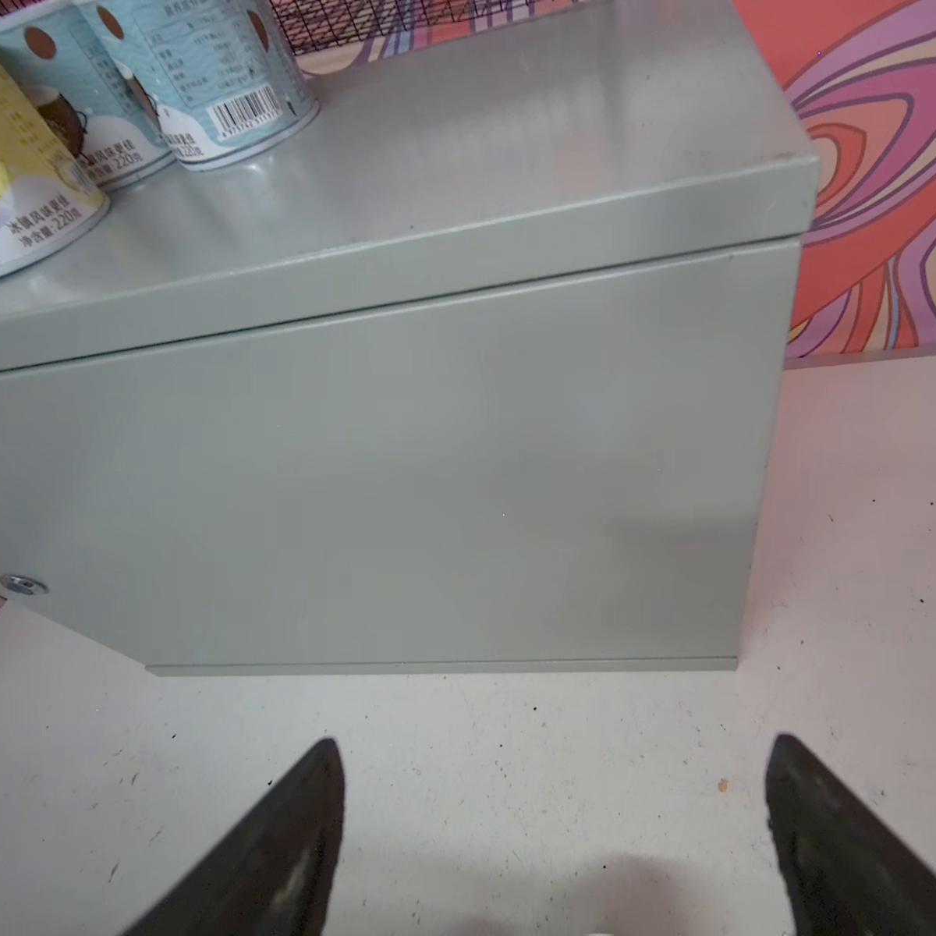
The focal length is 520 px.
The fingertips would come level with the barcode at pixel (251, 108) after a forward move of 8.7 inches.
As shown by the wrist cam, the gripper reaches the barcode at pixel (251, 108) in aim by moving up.
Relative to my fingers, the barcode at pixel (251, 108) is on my left.
